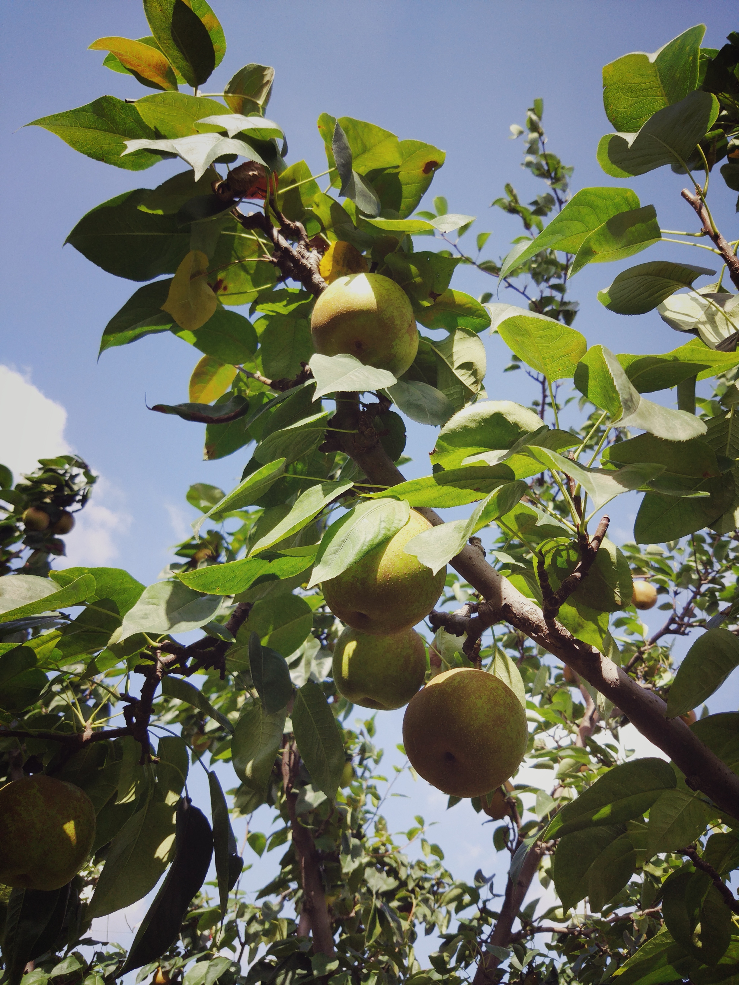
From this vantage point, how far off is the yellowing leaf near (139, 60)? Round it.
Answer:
Depth: 61 centimetres.
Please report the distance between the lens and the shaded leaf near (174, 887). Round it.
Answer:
It's about 53 centimetres away.
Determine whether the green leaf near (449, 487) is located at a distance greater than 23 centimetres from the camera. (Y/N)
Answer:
Y
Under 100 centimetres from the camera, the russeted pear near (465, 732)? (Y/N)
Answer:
Y
